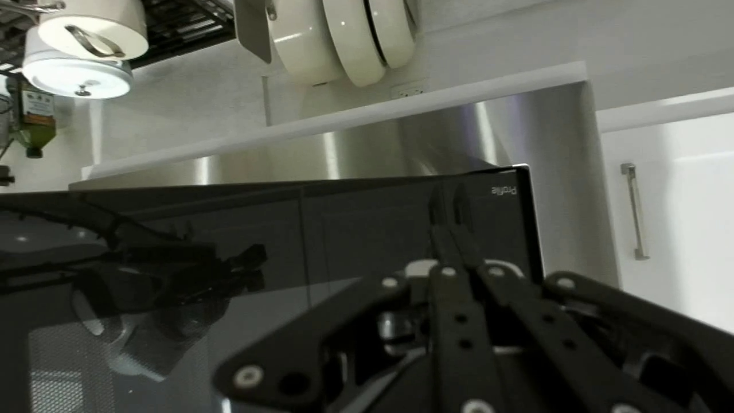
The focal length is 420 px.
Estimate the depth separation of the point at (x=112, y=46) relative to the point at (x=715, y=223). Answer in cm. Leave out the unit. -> 32.8
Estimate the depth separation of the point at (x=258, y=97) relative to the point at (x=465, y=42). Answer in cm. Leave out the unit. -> 24.1
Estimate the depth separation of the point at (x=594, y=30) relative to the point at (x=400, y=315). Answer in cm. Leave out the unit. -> 81.7
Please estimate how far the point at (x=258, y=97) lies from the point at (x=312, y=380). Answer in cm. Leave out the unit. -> 129.0
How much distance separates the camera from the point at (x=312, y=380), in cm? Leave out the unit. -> 8.7
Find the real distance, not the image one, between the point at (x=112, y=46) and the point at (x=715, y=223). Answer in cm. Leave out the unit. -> 121.4
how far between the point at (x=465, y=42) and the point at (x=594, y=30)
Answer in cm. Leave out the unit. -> 28.4
